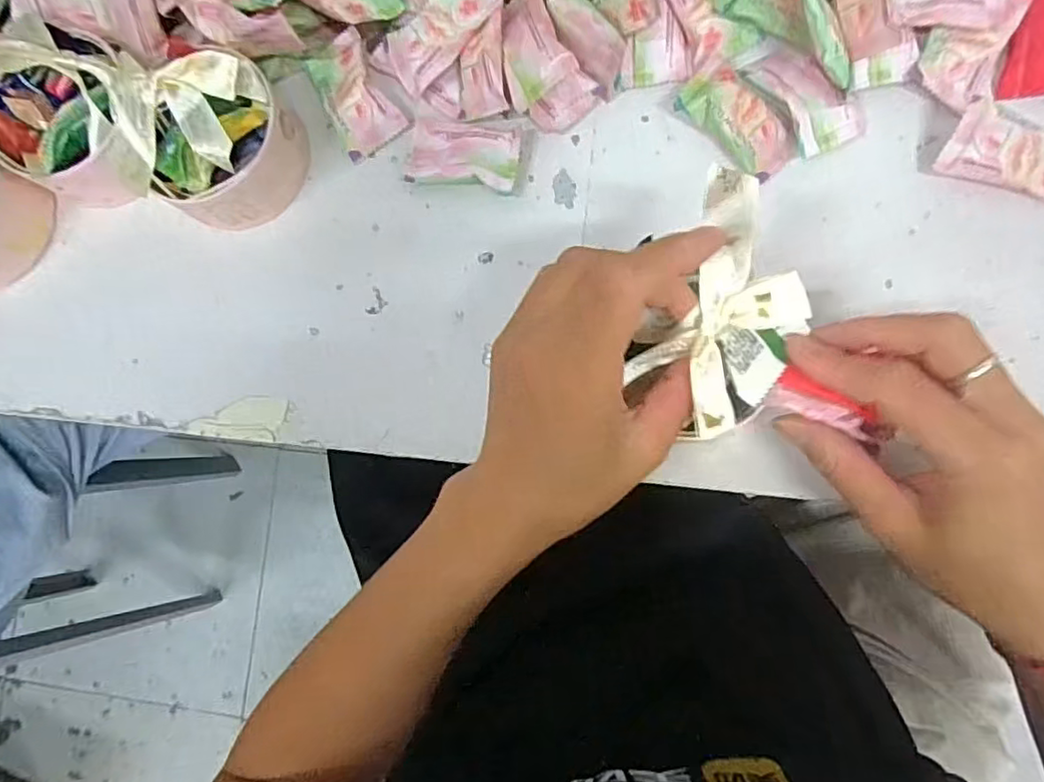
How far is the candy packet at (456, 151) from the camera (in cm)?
33.8
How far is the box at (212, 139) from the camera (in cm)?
32.4
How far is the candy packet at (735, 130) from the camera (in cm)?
31.8
